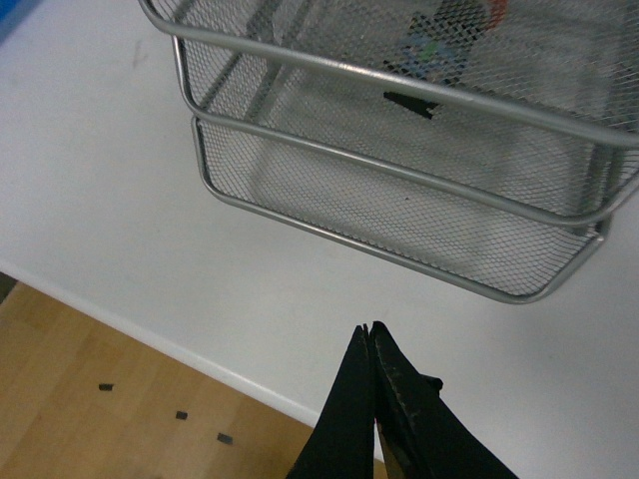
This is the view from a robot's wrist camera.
The front-to-back separation from point (533, 210) back to point (420, 293) is 3.6 inches.
distance from point (533, 210) to point (7, 204) is roughly 16.7 inches
The distance from the camera to point (231, 382) is 11.1 inches.
Point (7, 204) sits deeper in the scene than point (419, 346), by 3.4 inches.
